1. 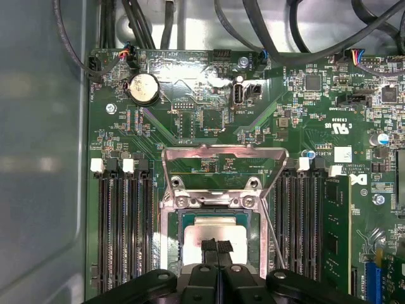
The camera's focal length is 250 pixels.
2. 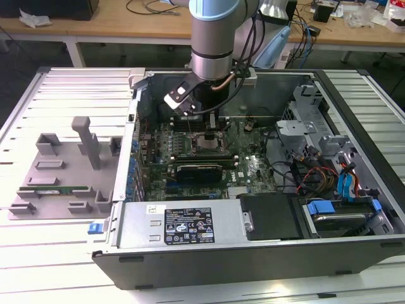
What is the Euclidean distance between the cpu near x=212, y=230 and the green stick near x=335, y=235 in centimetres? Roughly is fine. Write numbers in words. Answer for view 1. Eight centimetres
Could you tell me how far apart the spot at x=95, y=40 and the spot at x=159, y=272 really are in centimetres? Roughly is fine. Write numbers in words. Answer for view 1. Seventeen centimetres
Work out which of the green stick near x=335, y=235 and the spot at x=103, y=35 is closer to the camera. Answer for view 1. The green stick near x=335, y=235
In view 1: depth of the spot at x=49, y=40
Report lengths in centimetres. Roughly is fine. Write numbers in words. Thirteen centimetres
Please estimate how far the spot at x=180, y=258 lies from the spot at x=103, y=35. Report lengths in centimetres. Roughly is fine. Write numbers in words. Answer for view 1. Eighteen centimetres
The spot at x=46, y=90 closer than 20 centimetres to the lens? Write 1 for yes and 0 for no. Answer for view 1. 1
